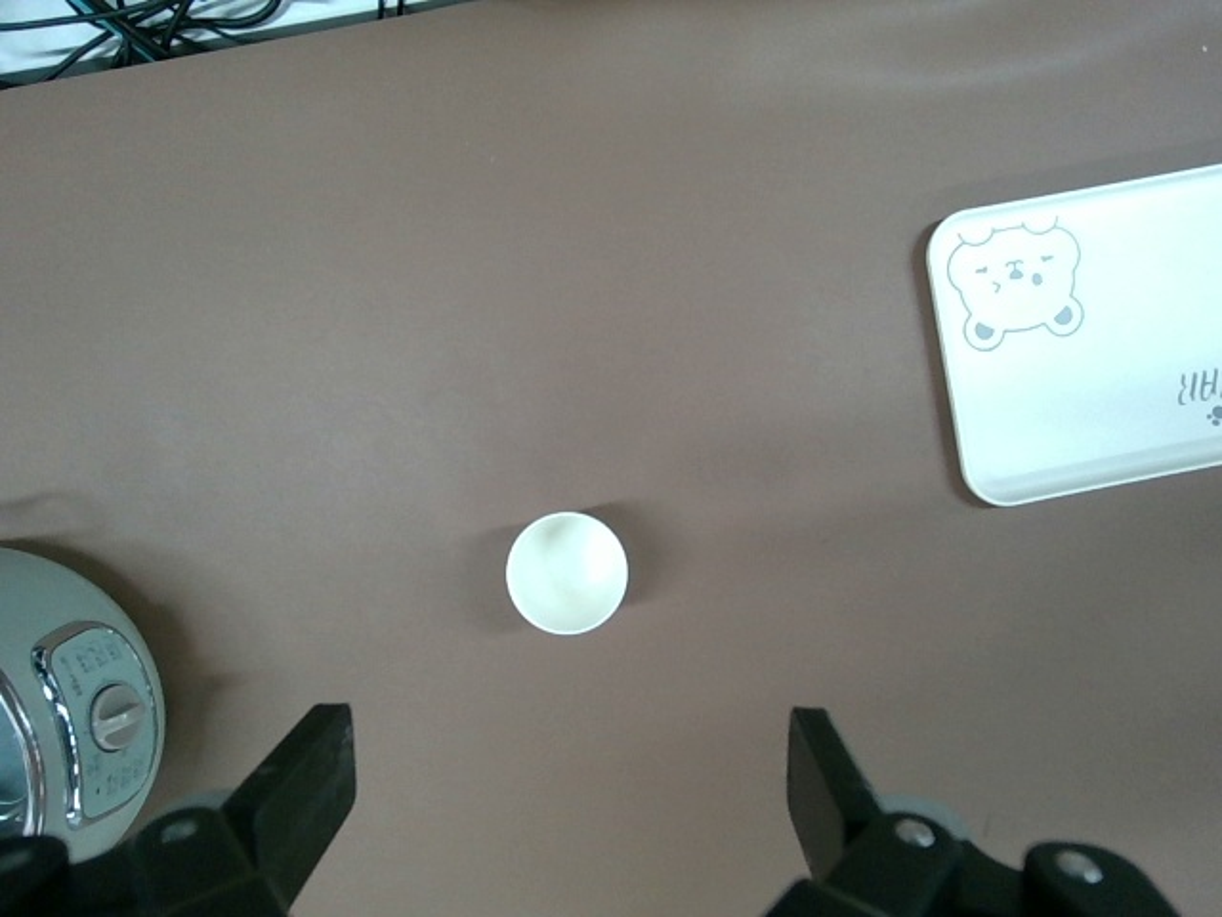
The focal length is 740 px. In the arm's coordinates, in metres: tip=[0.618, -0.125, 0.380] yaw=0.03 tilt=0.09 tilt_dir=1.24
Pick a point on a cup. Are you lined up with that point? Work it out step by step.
Cup: at (566, 570)
Going straight down, the gripper lands at: (587, 551)
Gap right in the image ≈ -0.016 m
Gap up in the image ≈ -0.015 m
Image right, in the arm's axes = (cos(yaw), sin(yaw)) = (cos(0.03), sin(0.03)) = (1.000, 0.030)
Image up, in the arm's axes = (-sin(yaw), cos(yaw)) = (-0.030, 1.000)
Move = gap right * image right + gap up * image up = -0.016 * (1.000, 0.030) + (-0.015) * (-0.030, 1.000) = (-0.016, -0.015) m
Goal = tip + move = (0.618, -0.125) + (-0.016, -0.015) = (0.602, -0.140) m
Distance to move = sqrt((-0.016)^2 + (-0.015)^2) = 0.022 m
Lined up (within 0.02 m)? 0.022 >= 0.02, so no
